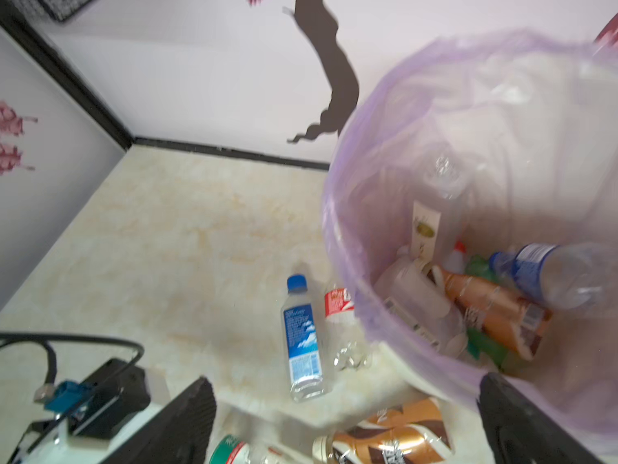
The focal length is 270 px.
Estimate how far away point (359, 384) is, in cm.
38.7
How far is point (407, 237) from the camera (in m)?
0.419
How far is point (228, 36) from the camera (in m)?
0.452
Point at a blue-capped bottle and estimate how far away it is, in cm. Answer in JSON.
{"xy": [306, 376], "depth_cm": 35.1}
